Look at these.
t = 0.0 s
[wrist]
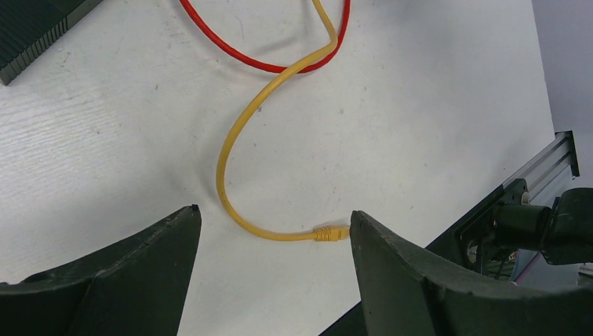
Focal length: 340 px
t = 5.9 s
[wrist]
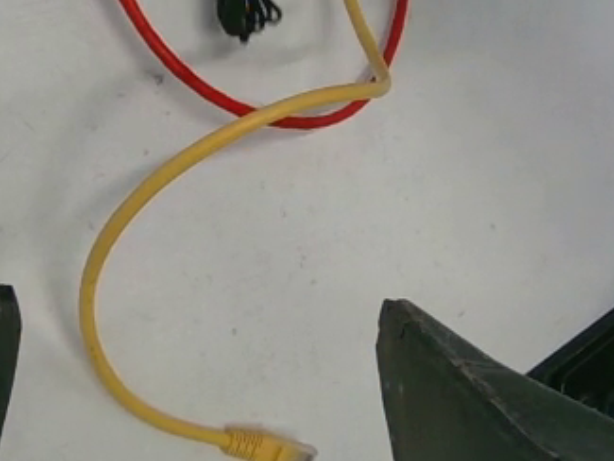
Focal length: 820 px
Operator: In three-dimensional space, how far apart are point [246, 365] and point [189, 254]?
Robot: ~5.9 cm
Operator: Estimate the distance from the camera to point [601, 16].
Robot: ~57.6 cm
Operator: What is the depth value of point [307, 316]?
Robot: ~39.1 cm
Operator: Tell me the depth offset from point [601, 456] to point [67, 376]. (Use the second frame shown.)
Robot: ~22.7 cm
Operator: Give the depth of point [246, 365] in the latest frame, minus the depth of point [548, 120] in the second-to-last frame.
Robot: -25.2 cm
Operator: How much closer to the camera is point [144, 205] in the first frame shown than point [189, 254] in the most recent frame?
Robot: 10.5 cm
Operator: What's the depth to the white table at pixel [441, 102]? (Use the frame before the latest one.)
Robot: ~44.0 cm
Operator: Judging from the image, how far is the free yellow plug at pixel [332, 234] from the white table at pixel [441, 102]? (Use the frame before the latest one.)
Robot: ~23.9 cm
